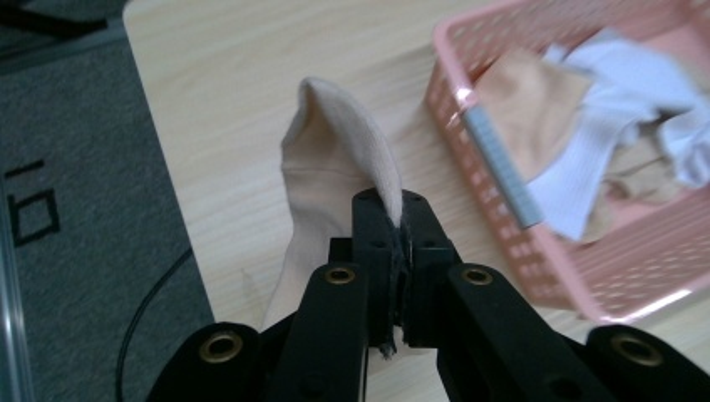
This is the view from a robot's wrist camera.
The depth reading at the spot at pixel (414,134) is thirty-one centimetres.
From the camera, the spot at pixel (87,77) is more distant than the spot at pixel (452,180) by seventy-six centimetres.
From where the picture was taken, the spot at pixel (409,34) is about thirty-four centimetres away.
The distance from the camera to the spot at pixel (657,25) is thirty-four centimetres.
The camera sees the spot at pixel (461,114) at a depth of twenty-three centimetres.
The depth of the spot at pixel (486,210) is twenty-eight centimetres.
